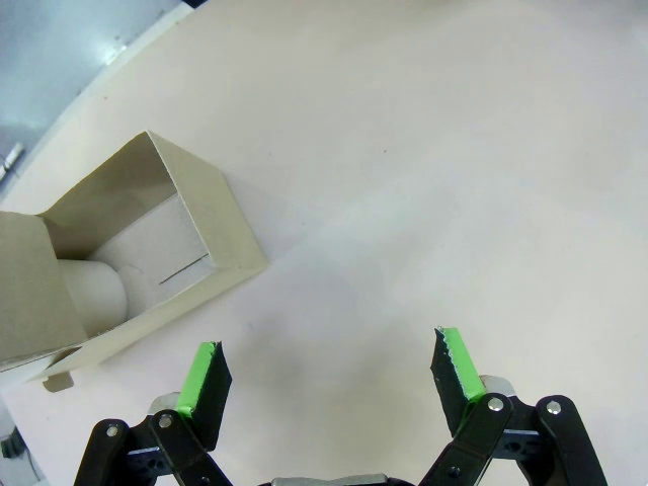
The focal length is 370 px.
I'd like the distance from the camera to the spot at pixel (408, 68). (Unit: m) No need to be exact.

It's 0.25 m away.

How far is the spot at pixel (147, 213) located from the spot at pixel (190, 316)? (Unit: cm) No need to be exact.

I'd say 9 cm.

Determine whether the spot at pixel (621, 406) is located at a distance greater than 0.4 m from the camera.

No.

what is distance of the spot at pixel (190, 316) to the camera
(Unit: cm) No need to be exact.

26 cm from the camera.

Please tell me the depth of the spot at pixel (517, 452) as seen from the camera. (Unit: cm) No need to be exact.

About 8 cm from the camera.

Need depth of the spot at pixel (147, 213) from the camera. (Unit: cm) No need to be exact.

The camera is 27 cm from the spot at pixel (147, 213).

